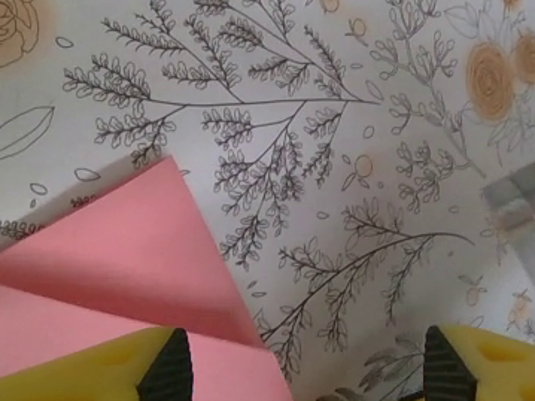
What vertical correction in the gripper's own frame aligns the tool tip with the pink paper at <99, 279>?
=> down 3.2cm
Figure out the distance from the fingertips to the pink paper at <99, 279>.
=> 8.6cm
